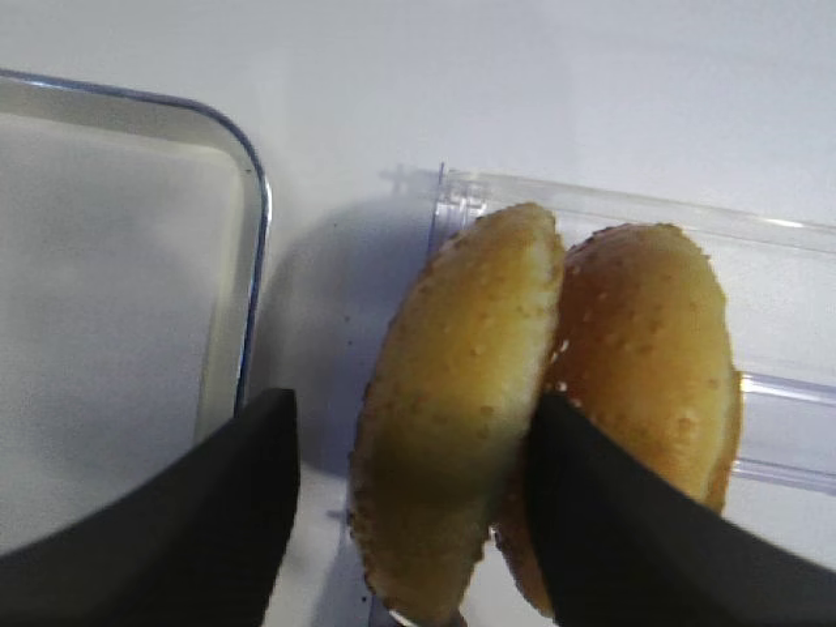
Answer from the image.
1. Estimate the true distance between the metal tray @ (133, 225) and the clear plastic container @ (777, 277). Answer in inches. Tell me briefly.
Looks like 8.5 in.
